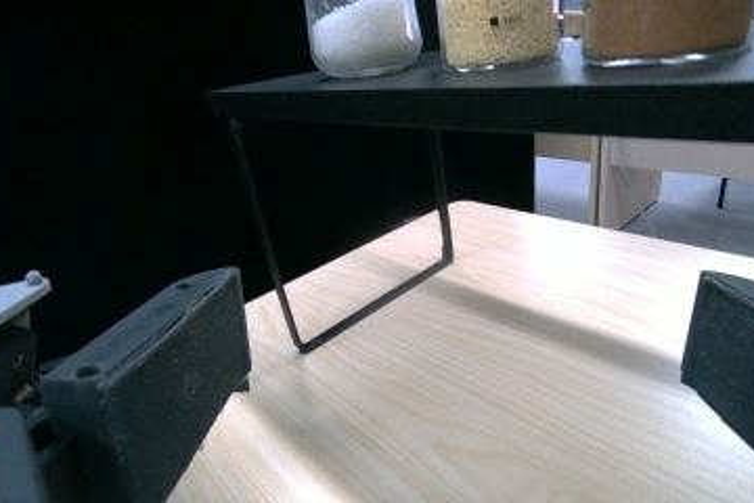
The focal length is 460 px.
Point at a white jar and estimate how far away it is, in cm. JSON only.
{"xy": [363, 32], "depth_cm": 24.7}
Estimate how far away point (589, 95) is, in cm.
13.7
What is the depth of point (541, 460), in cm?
27.2
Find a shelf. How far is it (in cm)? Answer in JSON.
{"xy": [608, 99], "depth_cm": 13.4}
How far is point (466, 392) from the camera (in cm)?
33.0
